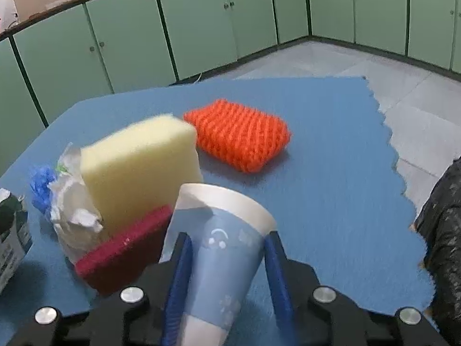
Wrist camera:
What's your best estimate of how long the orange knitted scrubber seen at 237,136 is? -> ~11 cm
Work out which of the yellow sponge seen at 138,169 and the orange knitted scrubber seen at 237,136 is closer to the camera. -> The yellow sponge
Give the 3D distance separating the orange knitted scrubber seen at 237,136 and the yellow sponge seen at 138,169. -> ~11 cm
